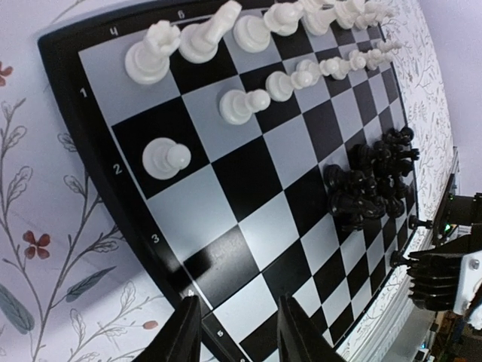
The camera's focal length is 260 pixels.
> Tell me whether the stray black pawn located at <414, 222> is left or right of the end effector.
right
> How far does the hand need to go straight ahead to be even with the stray black pawn located at <414, 222>, in cm? Leave out the unit.
14.1
> Along the approach direction, how far must the gripper still advance to reach the chessboard located at <238, 233>, in cm? Leave out the unit.
3.4
> Operator question: how far should I jog the arm left/right and up/down to center on the chessboard located at <238, 233>, in cm?
left by 0.1 and up by 1.2
